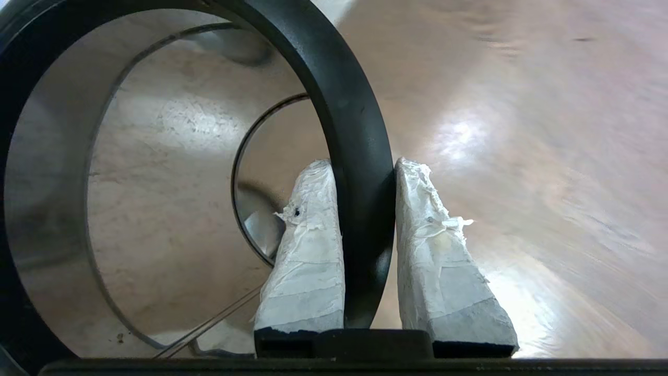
What distance separates point (568, 128) from point (465, 157)?
A) 291 mm B) 171 mm
A
What's the z-distance of point (568, 128) from the camera?
A) 1630 mm B) 888 mm
B
Find the depth of point (413, 112).
A) 2268 mm B) 556 mm C) 888 mm D) 1419 mm
C
Let me know the depth of point (465, 157).
A) 264 mm B) 145 mm C) 875 mm D) 481 mm
C
What is the depth value of point (476, 114)?
A) 891 mm B) 2531 mm C) 1502 mm D) 529 mm
A
